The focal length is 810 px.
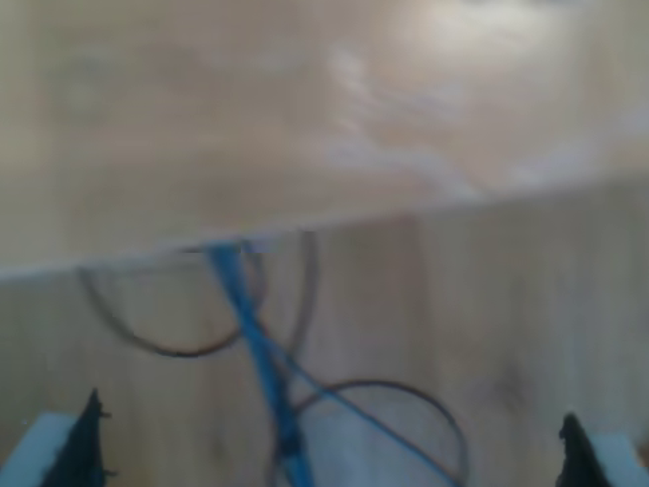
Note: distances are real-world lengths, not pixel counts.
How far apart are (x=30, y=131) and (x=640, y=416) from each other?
335 mm

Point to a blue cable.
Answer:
[261,353]

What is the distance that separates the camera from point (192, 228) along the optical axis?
0.925ft

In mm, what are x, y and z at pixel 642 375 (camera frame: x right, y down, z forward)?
(167, 69, 428)

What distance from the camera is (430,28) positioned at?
271 mm

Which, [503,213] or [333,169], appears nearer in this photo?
[333,169]

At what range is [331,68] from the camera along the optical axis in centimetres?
27.2

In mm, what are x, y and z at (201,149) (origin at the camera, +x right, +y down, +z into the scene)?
(-42, -32, 276)

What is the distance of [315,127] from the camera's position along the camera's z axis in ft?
0.906

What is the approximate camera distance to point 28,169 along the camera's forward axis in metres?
0.274

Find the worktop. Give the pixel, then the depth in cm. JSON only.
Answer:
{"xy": [301, 98], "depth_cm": 27.4}

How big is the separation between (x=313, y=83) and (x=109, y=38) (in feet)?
0.223

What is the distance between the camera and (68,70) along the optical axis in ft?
0.879

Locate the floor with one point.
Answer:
[568,313]

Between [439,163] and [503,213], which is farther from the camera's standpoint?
[503,213]

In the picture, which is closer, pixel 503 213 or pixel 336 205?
pixel 336 205

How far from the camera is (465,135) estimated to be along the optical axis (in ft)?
0.917

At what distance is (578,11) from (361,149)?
0.085 m

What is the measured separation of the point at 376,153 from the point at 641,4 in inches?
3.95

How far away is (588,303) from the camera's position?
41.9cm
